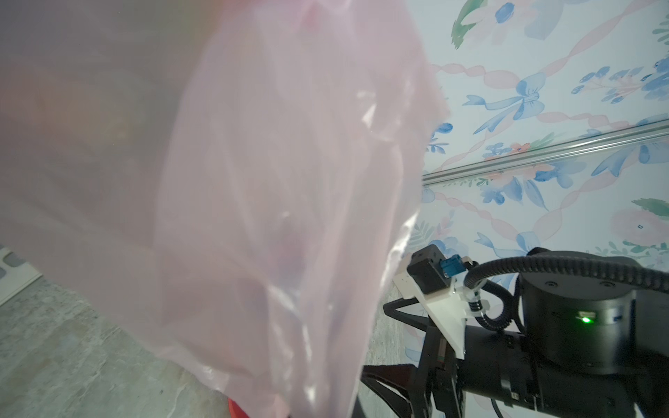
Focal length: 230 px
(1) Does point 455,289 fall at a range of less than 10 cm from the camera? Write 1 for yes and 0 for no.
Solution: 0
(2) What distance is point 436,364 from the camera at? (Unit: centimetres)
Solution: Approx. 20.5 cm.
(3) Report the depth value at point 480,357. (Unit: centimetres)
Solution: Approx. 20.9 cm.
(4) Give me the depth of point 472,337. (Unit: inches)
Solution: Approx. 8.6 in.
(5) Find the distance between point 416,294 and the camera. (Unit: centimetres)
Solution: Approx. 20.5 cm.
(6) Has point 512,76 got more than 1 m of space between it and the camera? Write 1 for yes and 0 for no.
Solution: 0
